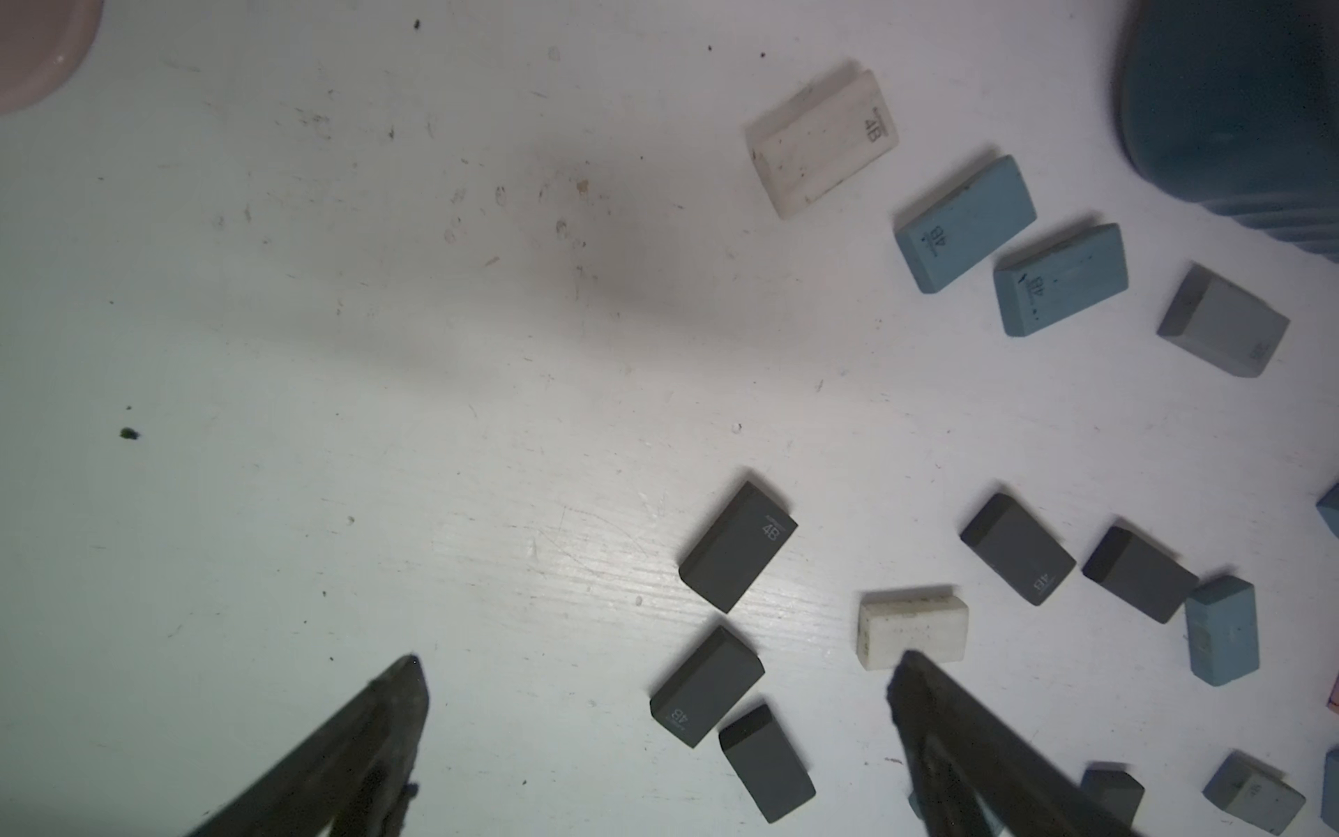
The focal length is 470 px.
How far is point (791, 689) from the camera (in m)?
0.207
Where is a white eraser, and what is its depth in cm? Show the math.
Pixel: (839, 132)
Endpoints: (762, 178), (882, 97)
Apparent size = sqrt((882 - 762)**2 + (178 - 97)**2) = 145 px
Actual size ~ 4.7 cm
Distance from the camera = focal length * actual size / apparent size = 470 * 4.7 / 145 = 15.2 cm
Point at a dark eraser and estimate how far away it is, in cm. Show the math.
Pixel: (750, 530)
Endpoints: (700, 594), (773, 501)
Apparent size = sqrt((773 - 700)**2 + (594 - 501)**2) = 118 px
Actual size ~ 4.4 cm
Distance from the camera = focal length * actual size / apparent size = 470 * 4.4 / 118 = 17.5 cm
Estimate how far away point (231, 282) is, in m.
0.153
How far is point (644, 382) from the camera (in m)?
0.174
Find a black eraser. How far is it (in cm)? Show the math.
Pixel: (769, 768)
Endpoints: (741, 780), (792, 748)
Apparent size = sqrt((792 - 741)**2 + (780 - 748)**2) = 60 px
Actual size ~ 2.5 cm
Distance from the camera = focal length * actual size / apparent size = 470 * 2.5 / 60 = 19.6 cm
